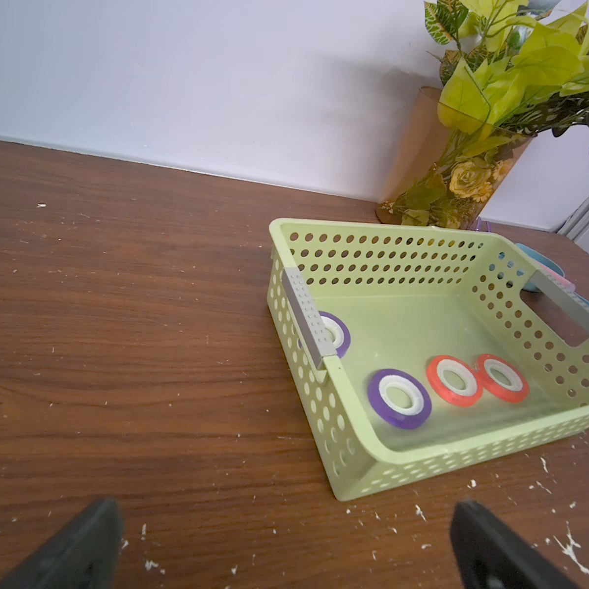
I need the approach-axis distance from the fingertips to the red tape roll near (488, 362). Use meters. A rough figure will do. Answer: Roughly 0.23 m
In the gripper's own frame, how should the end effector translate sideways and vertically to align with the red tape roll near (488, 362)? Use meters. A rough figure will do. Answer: 0.21 m right / 0.11 m down
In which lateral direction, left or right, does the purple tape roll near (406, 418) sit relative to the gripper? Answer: Right
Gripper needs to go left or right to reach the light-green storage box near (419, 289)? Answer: Right
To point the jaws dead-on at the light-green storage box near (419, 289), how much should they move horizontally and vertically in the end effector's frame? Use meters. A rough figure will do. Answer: 0.16 m right / 0.07 m down
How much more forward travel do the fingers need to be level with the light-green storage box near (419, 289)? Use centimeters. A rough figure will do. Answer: Roughly 32 cm
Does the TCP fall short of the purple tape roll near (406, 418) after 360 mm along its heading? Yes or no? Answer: No
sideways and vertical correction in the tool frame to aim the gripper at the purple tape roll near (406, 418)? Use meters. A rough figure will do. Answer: 0.10 m right / 0.10 m down
